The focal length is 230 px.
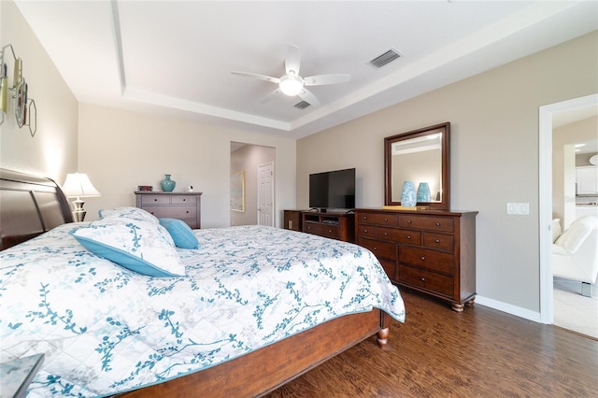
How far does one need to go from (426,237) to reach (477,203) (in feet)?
2.39

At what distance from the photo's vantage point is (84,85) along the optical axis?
2.99 meters

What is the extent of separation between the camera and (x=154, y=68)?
2875 mm

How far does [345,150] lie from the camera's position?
14.7 ft

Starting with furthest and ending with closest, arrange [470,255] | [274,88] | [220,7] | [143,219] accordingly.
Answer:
[274,88]
[470,255]
[220,7]
[143,219]

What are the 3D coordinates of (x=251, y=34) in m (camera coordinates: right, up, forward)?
(-0.46, 1.62, 2.30)

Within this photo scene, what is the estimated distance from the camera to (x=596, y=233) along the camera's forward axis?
2799mm

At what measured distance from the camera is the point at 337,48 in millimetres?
2520

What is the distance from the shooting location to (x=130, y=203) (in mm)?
3869

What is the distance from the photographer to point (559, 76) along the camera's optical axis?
2.18 meters

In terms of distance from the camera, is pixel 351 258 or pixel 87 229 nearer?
pixel 87 229

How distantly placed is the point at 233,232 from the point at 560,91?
349cm

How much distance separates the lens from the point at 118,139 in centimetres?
377

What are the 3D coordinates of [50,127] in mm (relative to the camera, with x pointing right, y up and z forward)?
(-2518, 725, 2373)

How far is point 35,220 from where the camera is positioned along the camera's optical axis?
1.57 m

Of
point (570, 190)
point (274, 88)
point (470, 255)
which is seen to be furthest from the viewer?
point (570, 190)

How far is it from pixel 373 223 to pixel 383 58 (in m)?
2.05

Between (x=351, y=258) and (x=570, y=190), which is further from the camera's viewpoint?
(x=570, y=190)

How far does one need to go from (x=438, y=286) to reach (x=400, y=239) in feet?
2.08

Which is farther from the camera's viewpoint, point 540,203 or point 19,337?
point 540,203

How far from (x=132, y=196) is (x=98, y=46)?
2.32m

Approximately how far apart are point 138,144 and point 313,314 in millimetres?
4075

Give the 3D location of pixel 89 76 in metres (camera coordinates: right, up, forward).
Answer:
(-2.49, 1.46, 2.77)
